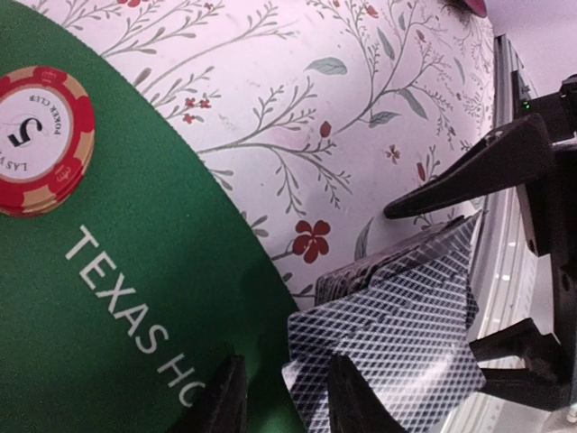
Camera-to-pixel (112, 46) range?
8.6 cm
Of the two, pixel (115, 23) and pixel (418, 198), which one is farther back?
Pixel (418, 198)
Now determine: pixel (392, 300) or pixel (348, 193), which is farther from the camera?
Pixel (348, 193)
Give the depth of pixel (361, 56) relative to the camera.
15.0 cm
